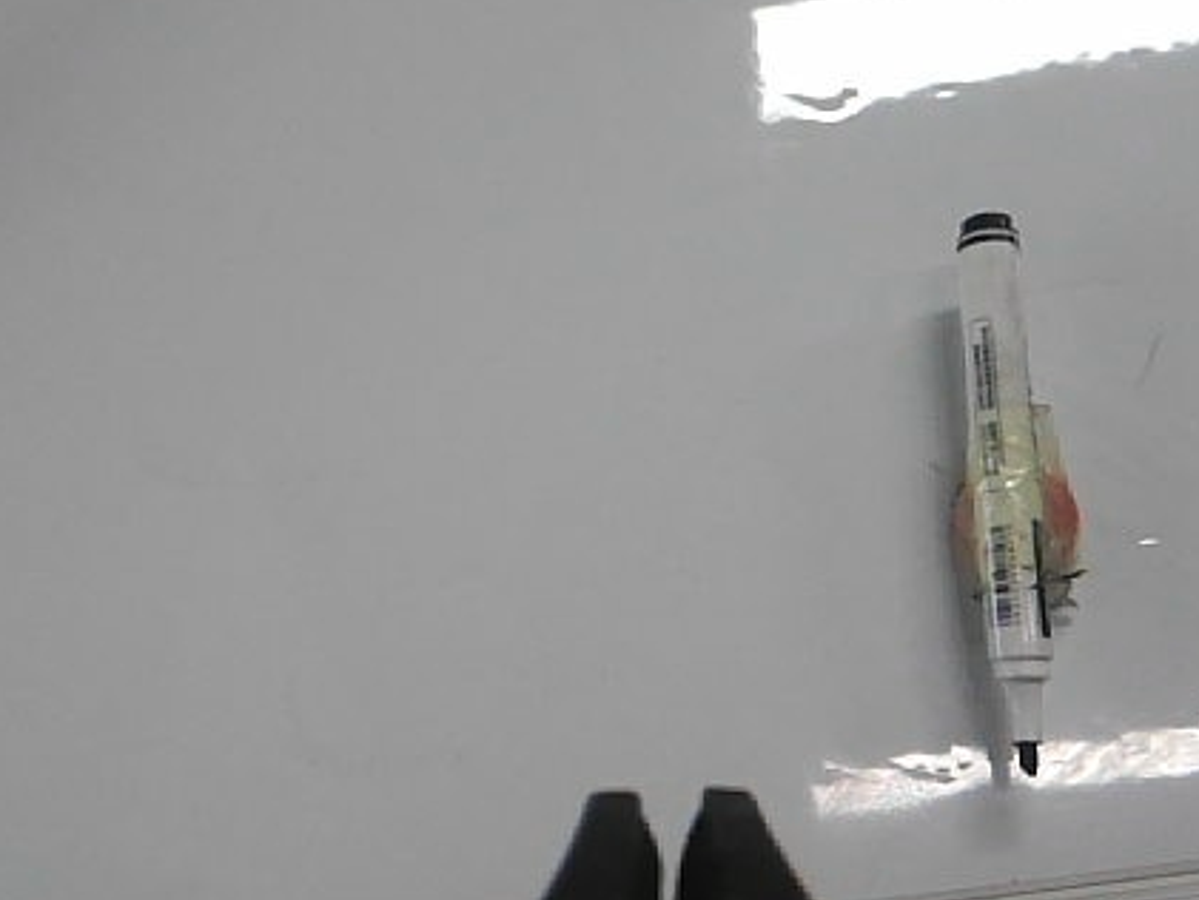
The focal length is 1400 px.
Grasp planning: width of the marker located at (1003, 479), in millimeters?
18 mm
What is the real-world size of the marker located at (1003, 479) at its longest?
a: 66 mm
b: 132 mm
b
